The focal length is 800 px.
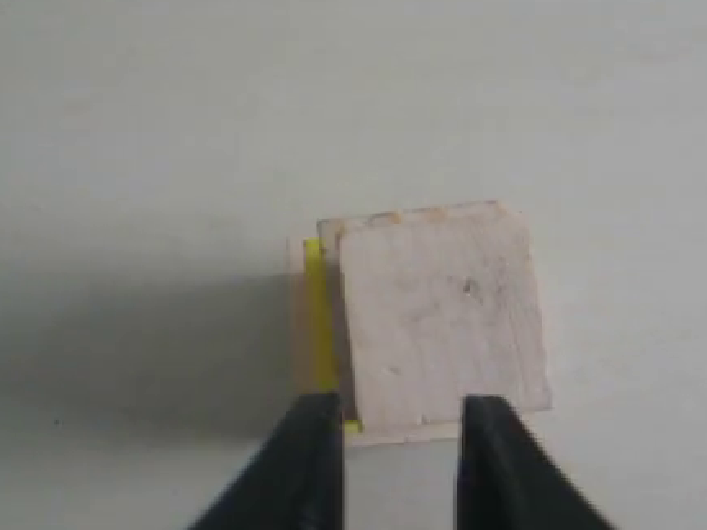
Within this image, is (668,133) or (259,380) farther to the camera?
(668,133)

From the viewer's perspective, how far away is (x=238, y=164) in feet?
1.31

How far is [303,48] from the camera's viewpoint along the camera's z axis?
41.1 centimetres

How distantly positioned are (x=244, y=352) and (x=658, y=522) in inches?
8.23

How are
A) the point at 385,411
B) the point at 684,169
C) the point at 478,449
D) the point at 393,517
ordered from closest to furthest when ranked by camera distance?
the point at 478,449
the point at 385,411
the point at 393,517
the point at 684,169

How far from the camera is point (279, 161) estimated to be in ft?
1.31

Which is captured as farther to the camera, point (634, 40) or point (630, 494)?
point (634, 40)

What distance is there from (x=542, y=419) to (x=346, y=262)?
25.0 cm

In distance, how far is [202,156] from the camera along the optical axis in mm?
400

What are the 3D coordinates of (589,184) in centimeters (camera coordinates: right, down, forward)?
(12.0, -4.1, 40.3)

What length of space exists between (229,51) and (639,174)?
0.22 m

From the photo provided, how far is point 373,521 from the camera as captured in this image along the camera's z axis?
372 millimetres

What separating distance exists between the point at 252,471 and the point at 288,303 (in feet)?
0.98

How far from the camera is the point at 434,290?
160mm

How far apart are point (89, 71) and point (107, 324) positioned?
0.414ft

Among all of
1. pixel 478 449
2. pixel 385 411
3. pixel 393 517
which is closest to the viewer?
pixel 478 449

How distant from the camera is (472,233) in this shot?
0.16 metres

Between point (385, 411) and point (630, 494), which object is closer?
point (385, 411)

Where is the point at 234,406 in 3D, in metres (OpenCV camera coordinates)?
(-0.054, 0.065, 0.379)

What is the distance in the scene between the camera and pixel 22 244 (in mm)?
390

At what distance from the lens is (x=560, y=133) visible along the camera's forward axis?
0.41m

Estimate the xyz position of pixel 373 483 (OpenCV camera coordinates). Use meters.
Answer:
(0.010, 0.100, 0.375)

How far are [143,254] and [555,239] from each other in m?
0.20
